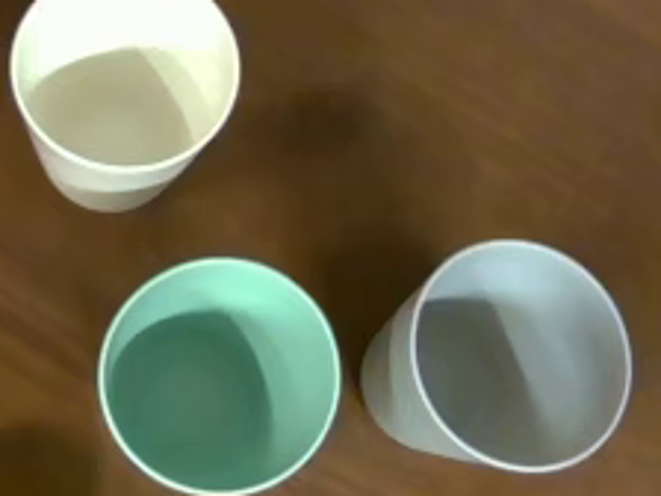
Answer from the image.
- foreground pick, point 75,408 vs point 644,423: Point 75,408.
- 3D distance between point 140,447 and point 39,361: 5.6 cm.
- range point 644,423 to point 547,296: 10.4 cm.
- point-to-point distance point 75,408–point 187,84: 13.5 cm.
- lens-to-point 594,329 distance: 35.5 cm.
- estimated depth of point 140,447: 35.2 cm.
